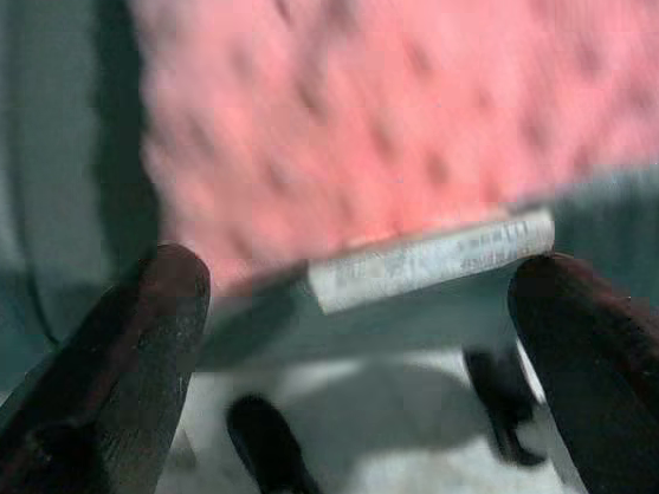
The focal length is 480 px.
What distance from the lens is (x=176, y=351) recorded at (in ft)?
0.270

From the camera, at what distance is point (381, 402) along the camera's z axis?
658mm

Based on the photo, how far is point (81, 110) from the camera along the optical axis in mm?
200

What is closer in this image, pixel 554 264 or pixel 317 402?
pixel 554 264

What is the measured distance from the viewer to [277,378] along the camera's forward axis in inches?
25.94

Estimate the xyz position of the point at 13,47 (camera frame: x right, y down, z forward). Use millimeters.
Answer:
(-133, -84, 203)

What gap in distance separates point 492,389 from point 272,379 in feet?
0.952

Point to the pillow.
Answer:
(399, 111)

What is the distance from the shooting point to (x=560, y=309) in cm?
8.3

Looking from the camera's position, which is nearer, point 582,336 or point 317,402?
point 582,336

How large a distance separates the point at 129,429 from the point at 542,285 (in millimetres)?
74

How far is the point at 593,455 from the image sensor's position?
74 millimetres

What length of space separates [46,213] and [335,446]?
55.3 centimetres

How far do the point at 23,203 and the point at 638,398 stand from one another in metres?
0.216

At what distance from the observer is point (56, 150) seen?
7.84 inches

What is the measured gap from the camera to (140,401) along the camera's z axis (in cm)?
6.9

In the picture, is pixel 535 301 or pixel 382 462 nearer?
pixel 535 301

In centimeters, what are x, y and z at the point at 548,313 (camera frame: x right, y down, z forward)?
(4.0, 1.2, 8.8)
